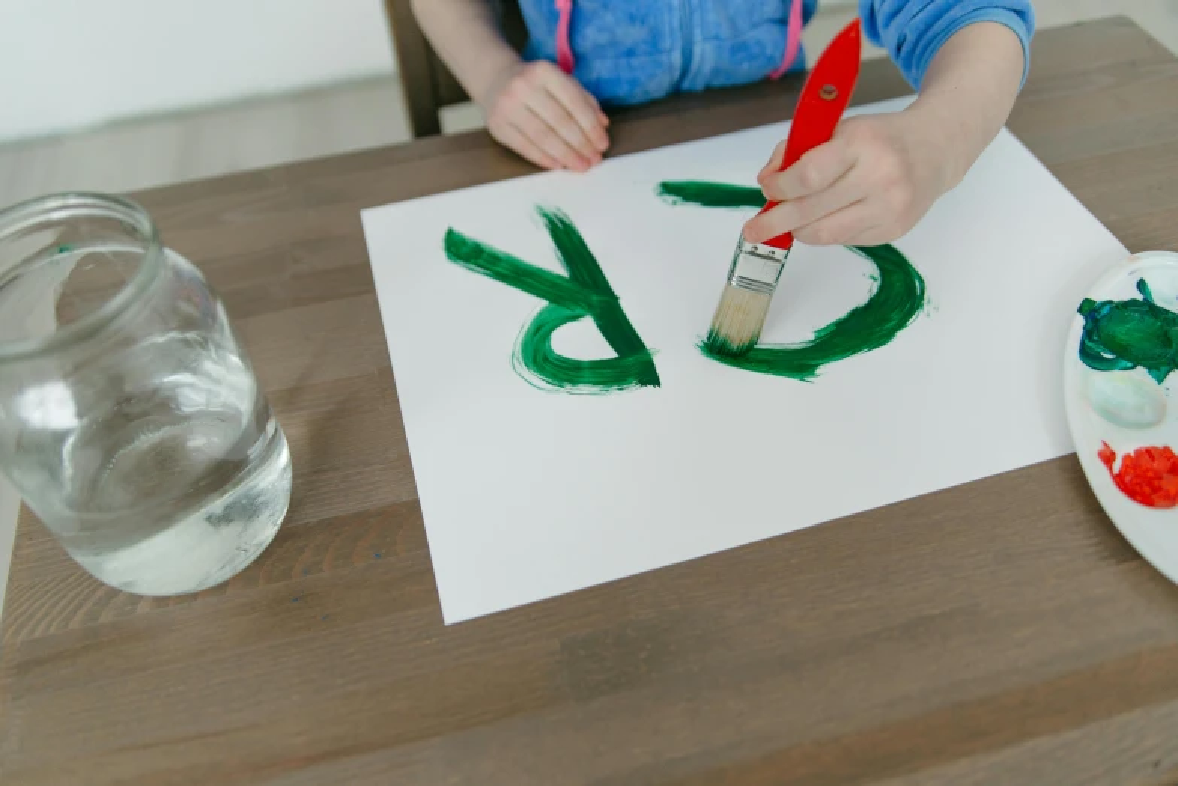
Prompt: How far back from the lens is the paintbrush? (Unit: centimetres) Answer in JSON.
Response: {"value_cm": 57.5}

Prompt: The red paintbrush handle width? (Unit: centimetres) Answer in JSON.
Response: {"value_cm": 2.0}

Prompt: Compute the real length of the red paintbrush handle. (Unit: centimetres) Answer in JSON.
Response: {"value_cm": 11.5}

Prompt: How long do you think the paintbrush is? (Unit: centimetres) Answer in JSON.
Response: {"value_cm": 18.9}

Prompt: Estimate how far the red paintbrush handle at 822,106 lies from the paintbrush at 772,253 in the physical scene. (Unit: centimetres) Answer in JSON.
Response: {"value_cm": 8.1}

